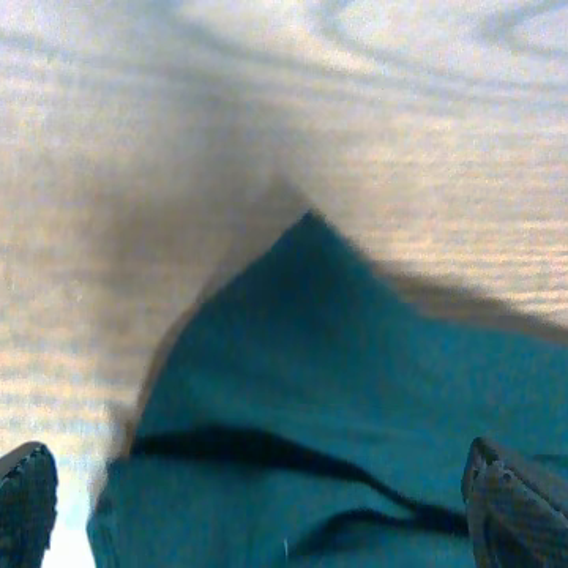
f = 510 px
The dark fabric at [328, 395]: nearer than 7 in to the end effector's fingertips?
Yes

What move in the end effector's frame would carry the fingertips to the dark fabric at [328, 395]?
1.4 in to the right, 2.8 in down, 4.4 in forward

